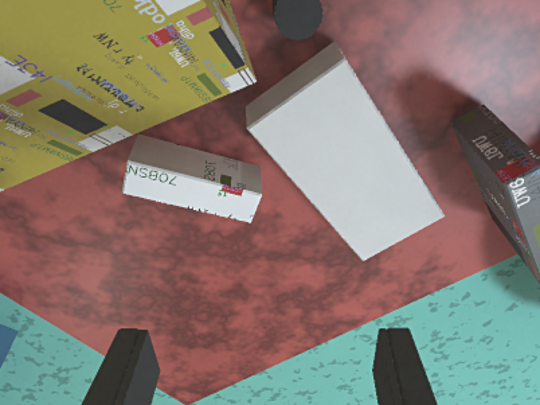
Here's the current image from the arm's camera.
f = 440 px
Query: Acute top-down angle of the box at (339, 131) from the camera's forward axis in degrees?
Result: 33°
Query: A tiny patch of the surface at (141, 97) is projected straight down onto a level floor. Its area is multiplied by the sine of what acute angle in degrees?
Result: 51°
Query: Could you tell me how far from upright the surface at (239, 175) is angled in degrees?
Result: 0°
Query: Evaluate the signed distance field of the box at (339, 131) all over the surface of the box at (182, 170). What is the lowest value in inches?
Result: 0.5 inches
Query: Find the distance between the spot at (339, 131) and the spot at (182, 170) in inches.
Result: 2.5 inches
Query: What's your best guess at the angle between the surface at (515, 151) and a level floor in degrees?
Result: 90°
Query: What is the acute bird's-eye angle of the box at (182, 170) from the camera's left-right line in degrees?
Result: 19°
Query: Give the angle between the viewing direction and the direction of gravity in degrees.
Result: 36°
